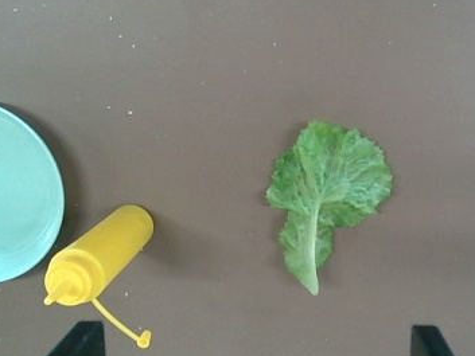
How far forward until the jaws are level with the lettuce leaf?
Around 35.7 cm forward.

Quick one: is the lettuce leaf leftward of the tool tip?
Nope

